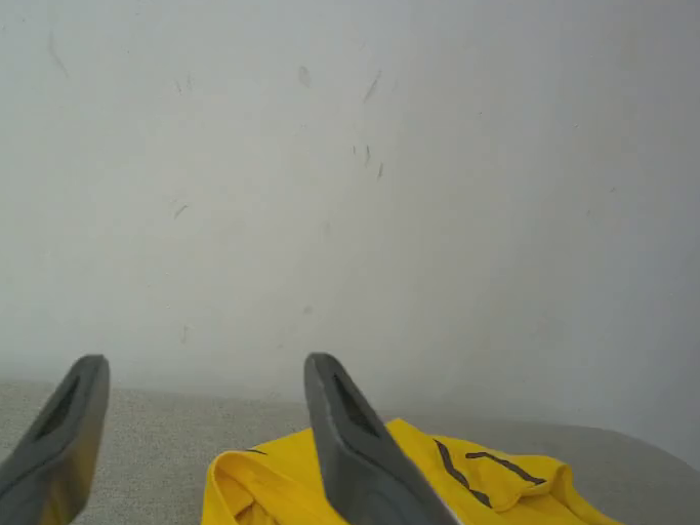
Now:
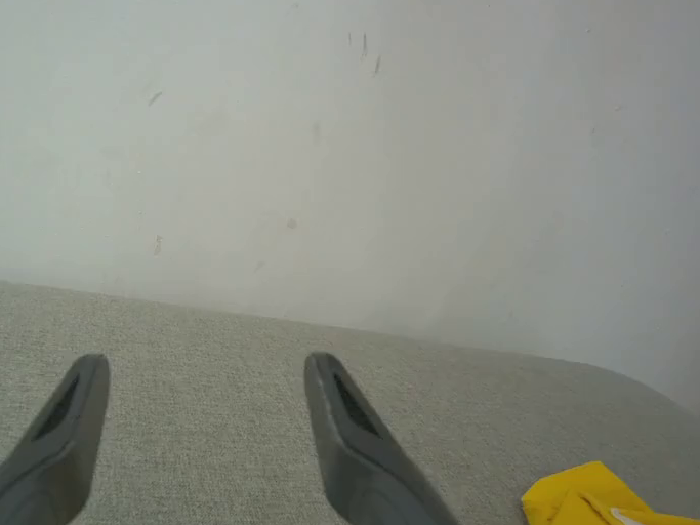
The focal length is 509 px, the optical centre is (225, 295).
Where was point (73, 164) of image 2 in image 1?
[102, 257]
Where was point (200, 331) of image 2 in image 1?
[219, 423]
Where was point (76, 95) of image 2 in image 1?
[107, 198]
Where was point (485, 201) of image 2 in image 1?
[487, 281]
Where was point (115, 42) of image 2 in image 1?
[143, 153]
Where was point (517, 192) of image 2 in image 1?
[517, 272]
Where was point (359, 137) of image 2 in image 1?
[365, 228]
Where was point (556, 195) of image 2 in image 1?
[555, 274]
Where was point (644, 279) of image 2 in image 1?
[647, 349]
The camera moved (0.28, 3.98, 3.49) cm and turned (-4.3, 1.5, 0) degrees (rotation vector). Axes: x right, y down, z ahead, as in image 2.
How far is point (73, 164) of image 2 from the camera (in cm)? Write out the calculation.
Same point in image 1: (102, 257)
Lens distortion: small
Corrected for the turn = (102, 257) rotated by (4.3, -1.5, 0) degrees = (87, 218)
Disparity in y = 218 - 164 = 54 px
Pixels from centre = 218 - 295 = -77 px
Depth = (focal length × move down - pixels from centre × move ahead) / disparity = (509 × 3.98 - (-77) × 3.49) / 54 = (2025.82 - (-268.73)) / 54 = 2294.55 / 54 = 42.5 cm
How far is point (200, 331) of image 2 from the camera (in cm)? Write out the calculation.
Same point in image 1: (219, 423)
Lens distortion: small
Corrected for the turn = (219, 423) rotated by (4.3, -1.5, 0) degrees = (206, 383)
Disparity in y = 383 - 331 = 52 px
Pixels from centre = 383 - 295 = 88 px
Depth = (focal length × move down - pixels from centre × move ahead) / disparity = (509 × 3.98 - 88 × 3.49) / 52 = (2025.82 - 307.12) / 52 = 1718.7 / 52 = 33.1 cm
